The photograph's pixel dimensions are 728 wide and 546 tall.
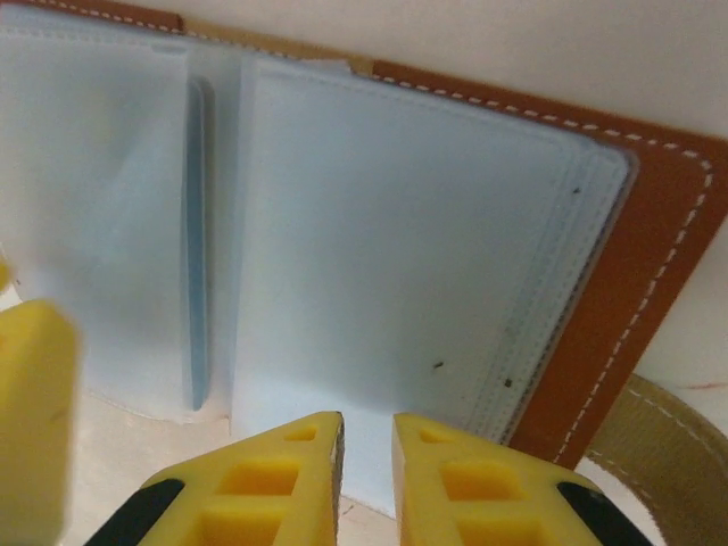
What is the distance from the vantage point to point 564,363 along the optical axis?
79mm

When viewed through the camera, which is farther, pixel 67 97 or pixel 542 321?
pixel 67 97

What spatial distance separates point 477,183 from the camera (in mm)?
73

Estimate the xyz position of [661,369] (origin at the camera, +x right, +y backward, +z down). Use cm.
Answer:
(5.3, -7.9, 1.7)

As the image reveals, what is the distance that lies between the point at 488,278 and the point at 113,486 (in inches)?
7.82

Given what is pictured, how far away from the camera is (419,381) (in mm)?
90

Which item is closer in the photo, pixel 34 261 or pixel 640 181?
pixel 640 181

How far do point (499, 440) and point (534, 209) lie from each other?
4.7cm

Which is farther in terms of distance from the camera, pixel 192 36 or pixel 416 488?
pixel 192 36

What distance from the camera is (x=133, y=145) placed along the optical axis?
0.096 meters

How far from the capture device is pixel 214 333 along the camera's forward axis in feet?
0.371

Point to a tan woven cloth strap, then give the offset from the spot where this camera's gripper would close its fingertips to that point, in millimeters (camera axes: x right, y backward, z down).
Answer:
[648, 444], offset (52, 12, -2)

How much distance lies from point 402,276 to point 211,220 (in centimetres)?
4.5

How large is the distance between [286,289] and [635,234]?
6.5 centimetres

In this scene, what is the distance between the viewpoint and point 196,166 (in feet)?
0.310

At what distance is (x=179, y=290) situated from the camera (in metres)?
0.108

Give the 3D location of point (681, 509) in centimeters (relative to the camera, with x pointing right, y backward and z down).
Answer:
(6.0, -8.3, 4.4)

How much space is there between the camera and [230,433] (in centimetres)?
13.4
